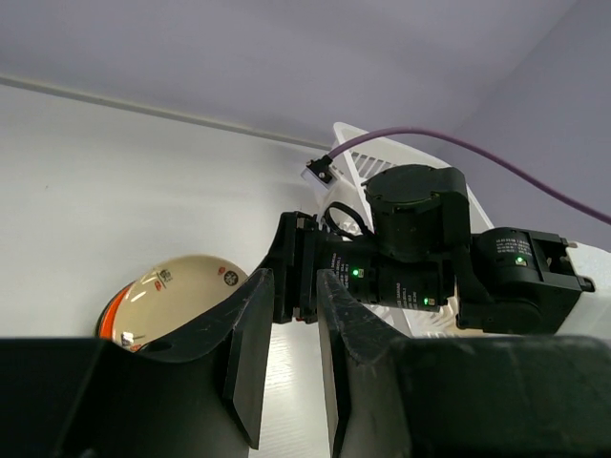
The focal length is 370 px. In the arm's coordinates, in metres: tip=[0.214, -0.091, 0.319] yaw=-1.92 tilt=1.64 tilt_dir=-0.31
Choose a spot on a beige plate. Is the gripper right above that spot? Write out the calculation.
Beige plate: at (181, 288)
Where the gripper would land: (153, 454)
Gap right in the image ≈ -0.018 m (as if seen from straight overhead; perspective puts the point's pixel right of the landing spot)
Gap up in the image ≈ 0.161 m
Image right, in the arm's axes = (cos(yaw), sin(yaw)) = (cos(-1.92), sin(-1.92)) = (-0.342, -0.940)
Image up, in the arm's axes = (-sin(yaw), cos(yaw)) = (0.940, -0.342)
Move = gap right × image right + gap up × image up = -0.018 × (-0.342, -0.940) + 0.161 × (0.940, -0.342) = (0.157, -0.038) m
Goal = tip + move = (0.214, -0.091) + (0.157, -0.038) = (0.371, -0.129) m
Distance to move = √(0.157² + (-0.038)²) = 0.162 m
Lined up (within 0.02 m)? 0.162 ≥ 0.02, so no
